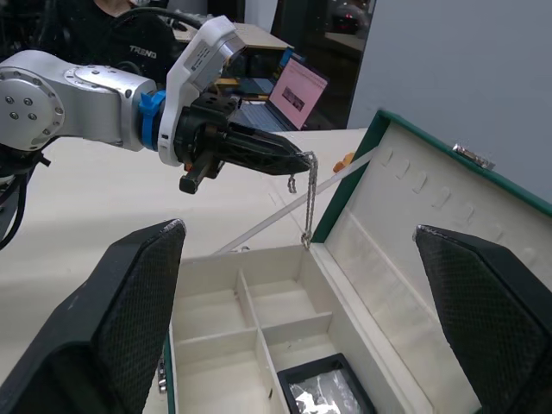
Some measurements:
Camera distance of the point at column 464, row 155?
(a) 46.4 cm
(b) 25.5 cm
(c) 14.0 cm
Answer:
(b)
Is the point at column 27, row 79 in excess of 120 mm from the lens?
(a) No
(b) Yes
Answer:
(b)
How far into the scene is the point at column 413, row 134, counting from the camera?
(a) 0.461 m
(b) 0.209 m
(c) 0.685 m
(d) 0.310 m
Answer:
(d)
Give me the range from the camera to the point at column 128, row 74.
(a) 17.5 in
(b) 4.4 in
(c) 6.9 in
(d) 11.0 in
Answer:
(d)
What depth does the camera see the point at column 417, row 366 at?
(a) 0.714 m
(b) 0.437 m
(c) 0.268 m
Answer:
(c)
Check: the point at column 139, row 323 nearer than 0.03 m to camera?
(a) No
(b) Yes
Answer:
(a)
